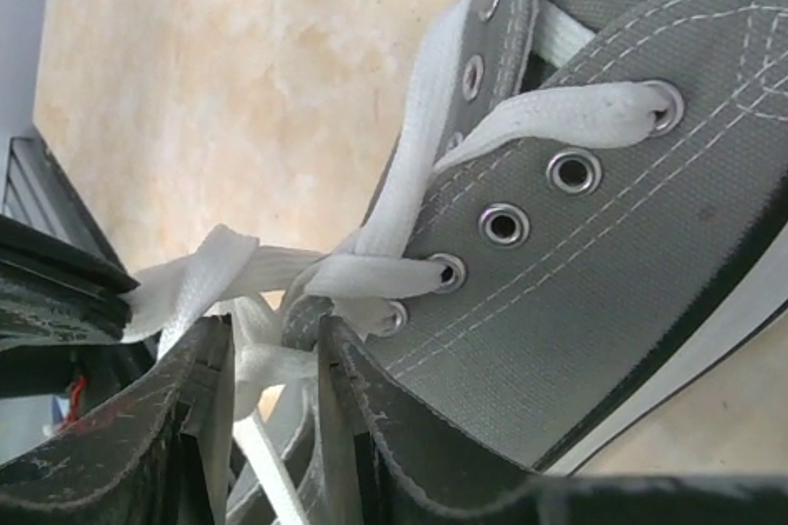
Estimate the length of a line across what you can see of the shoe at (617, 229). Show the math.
Real size: about 8.1 cm
Edge pixels: (420, 48), (740, 342)
Size in the image = sqrt((740 - 420)^2 + (342 - 48)^2) = 435 px
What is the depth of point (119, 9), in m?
0.470
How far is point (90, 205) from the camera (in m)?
0.516
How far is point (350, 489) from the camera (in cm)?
9.7
